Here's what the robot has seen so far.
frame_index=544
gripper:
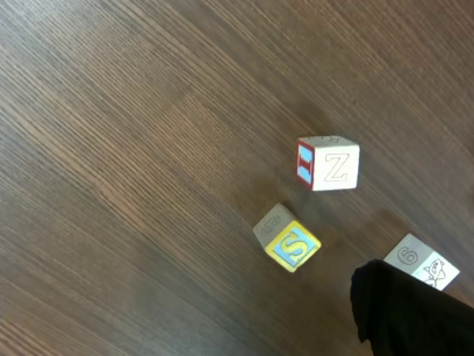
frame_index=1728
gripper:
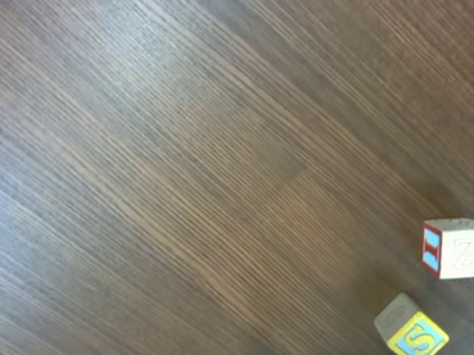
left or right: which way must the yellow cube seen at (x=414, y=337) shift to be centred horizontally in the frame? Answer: Left
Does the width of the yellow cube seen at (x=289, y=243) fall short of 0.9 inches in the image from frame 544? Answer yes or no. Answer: No
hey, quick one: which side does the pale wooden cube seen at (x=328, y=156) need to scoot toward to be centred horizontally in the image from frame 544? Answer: Left
